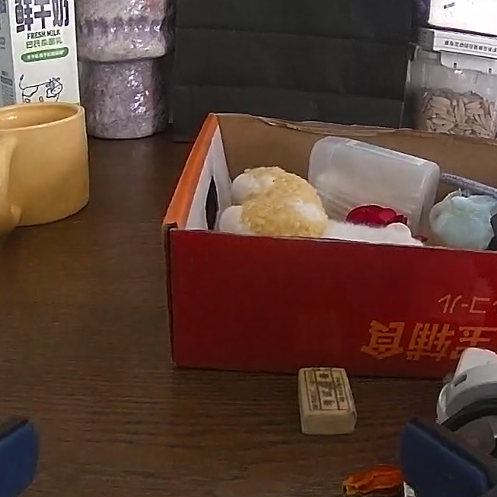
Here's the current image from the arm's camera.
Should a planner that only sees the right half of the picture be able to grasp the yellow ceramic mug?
No.
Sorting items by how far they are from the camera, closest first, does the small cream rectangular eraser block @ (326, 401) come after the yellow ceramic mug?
No.
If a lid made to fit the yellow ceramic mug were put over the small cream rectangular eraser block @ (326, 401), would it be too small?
No.
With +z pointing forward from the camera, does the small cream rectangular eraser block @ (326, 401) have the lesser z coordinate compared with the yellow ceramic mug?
Yes.
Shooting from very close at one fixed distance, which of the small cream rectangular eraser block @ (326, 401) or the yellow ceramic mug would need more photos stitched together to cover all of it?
The yellow ceramic mug.
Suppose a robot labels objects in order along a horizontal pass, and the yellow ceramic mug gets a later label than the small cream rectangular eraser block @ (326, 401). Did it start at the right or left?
Right.
